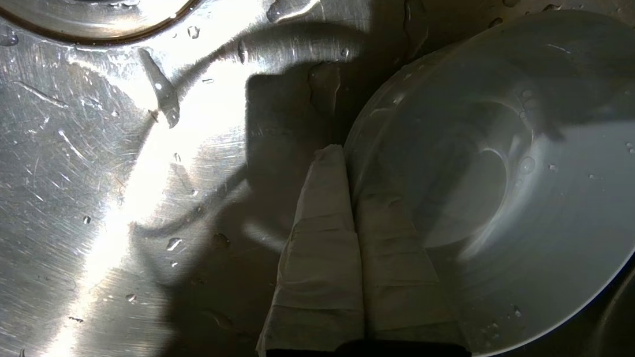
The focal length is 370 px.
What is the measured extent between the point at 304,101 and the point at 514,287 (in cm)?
13.3

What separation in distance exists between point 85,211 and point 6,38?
0.254 feet

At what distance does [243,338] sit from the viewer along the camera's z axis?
0.206 meters

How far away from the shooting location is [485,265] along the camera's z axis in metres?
0.184

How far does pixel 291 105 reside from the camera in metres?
0.166

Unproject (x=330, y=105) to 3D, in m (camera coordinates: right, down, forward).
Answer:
(0.006, -0.033, 0.168)

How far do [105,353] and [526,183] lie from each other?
0.237 m

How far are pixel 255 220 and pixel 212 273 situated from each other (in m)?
0.038

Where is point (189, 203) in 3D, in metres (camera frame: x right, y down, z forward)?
(-0.061, 0.012, 0.175)

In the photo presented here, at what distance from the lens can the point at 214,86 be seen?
6.26 inches

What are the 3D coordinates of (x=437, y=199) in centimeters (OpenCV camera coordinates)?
(5.7, 1.0, 17.7)

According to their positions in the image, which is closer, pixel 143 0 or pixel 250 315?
pixel 143 0

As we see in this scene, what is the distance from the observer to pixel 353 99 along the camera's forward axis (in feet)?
0.551

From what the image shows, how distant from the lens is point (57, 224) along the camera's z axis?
17.2 centimetres

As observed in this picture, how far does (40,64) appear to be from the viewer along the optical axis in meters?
0.149

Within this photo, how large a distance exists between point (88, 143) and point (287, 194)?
9.1 centimetres

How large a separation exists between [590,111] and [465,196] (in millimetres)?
61

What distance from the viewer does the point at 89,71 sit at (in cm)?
15.2

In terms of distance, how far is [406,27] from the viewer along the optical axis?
15.8cm
